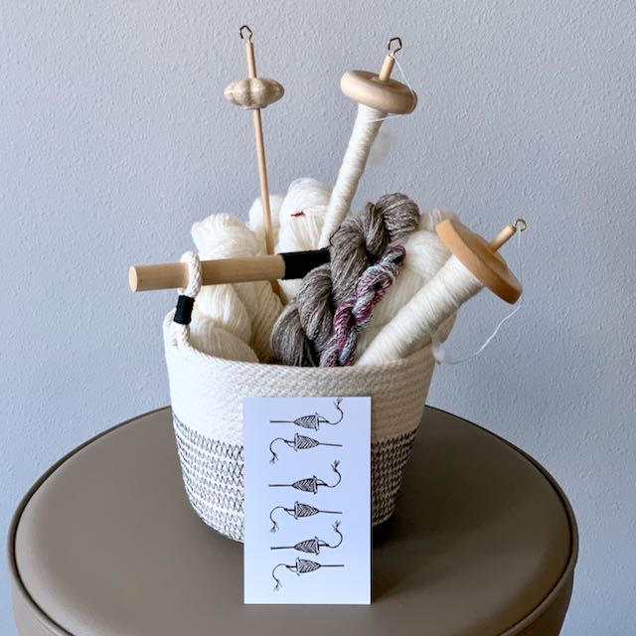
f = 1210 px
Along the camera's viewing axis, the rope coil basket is 85.9 centimeters out.
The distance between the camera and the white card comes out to 86.9 centimeters.
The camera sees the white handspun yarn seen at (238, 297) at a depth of 92.3 centimeters.
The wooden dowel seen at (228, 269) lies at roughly 87.8 centimeters from the camera.
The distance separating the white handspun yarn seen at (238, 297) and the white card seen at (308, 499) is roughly 16.5 centimeters.
